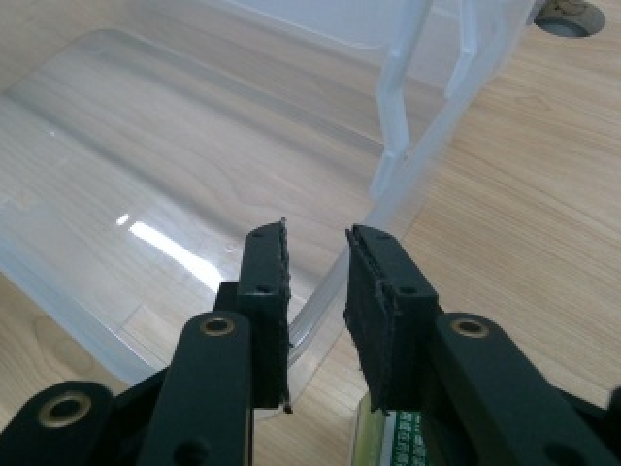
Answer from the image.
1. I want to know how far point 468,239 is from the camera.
23 centimetres
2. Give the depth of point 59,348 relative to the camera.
20 centimetres
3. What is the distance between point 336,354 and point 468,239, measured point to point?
9 centimetres
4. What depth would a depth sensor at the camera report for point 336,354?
20 centimetres
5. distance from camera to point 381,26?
31 centimetres
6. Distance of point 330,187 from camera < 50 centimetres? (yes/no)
yes
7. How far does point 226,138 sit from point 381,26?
14 centimetres
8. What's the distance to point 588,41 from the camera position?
31 centimetres
